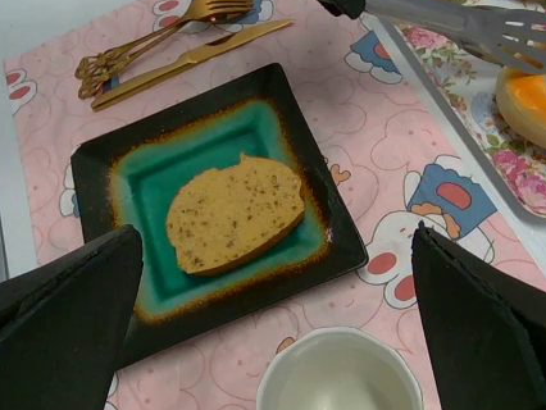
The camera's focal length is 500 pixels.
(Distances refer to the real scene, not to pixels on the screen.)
Q1. Calculate the distance from the point at (x=192, y=19) to the point at (x=445, y=345). No need to be exact.
A1. Approx. 18 inches

Q2. Locate the plate and estimate the distance from the camera (inches).
A2. (x=105, y=169), 18 inches

Q3. Work out how far the point at (x=235, y=12) is from the camera's viewpoint. No need to be exact.
A3. Approx. 20 inches

Q4. Compute the depth of the bread at (x=236, y=214) in camera coordinates. No need to be exact.
A4. Approx. 15 inches

